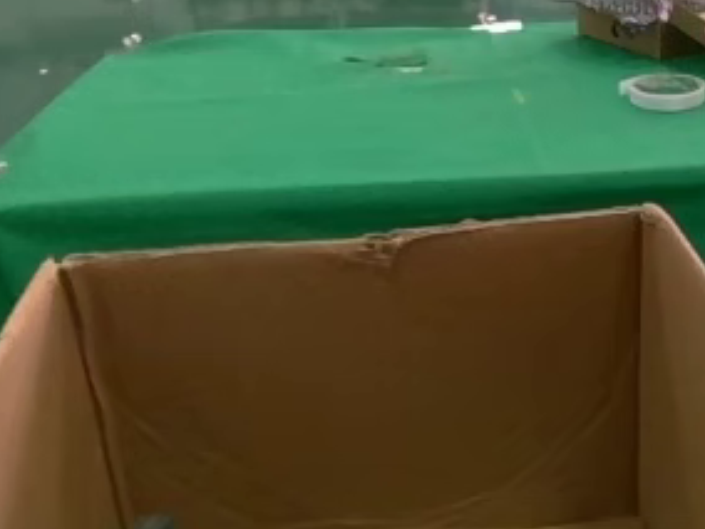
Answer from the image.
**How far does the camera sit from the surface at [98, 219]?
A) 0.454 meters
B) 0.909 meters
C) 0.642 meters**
B)

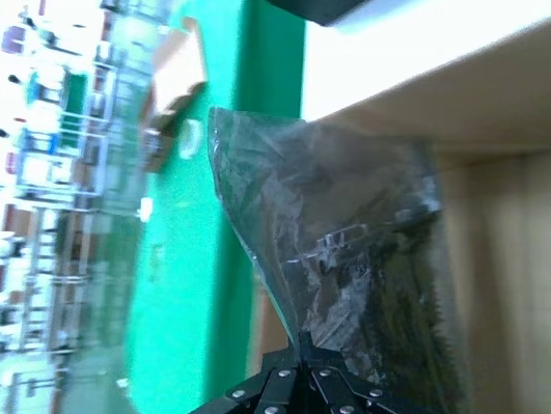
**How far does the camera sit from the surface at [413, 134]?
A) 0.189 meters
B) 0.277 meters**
B)

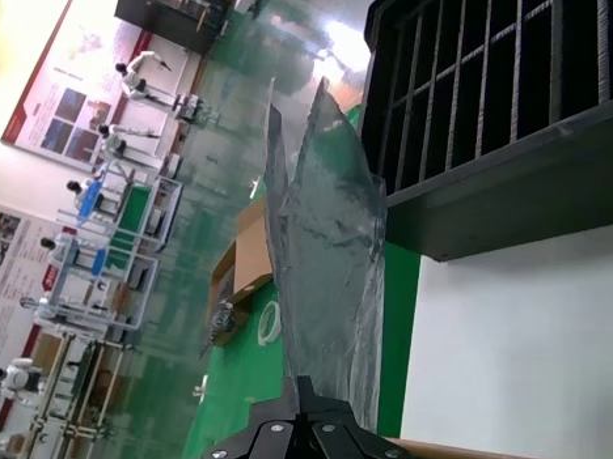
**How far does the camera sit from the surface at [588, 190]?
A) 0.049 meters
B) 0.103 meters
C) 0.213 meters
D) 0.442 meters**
D)

